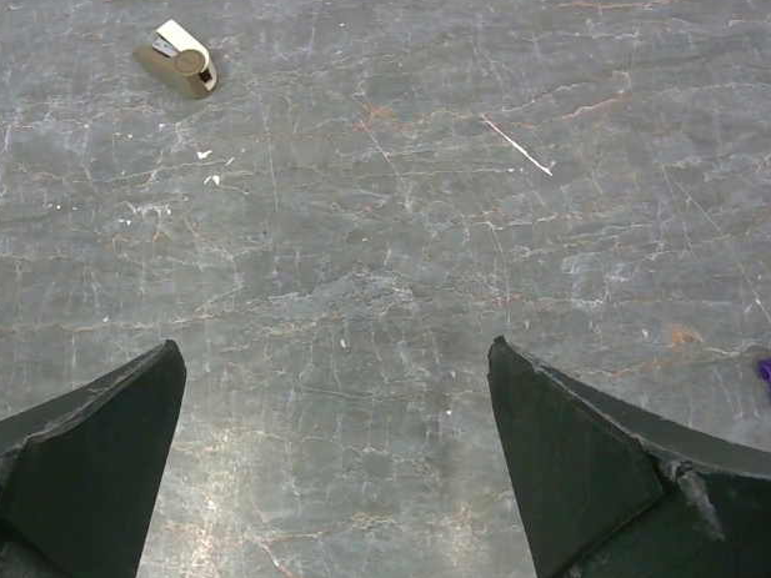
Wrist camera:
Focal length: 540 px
Query: Determine if the end effector, advanced 20 cm along its pointing direction, would still be short of the stapler seen at (175,58).
A. No B. Yes
Result: B.
Query: Looking at the image, how far left or right of the fingertips is the stapler seen at (175,58)?
A. left by 12.3 cm B. right by 12.3 cm
Result: A.
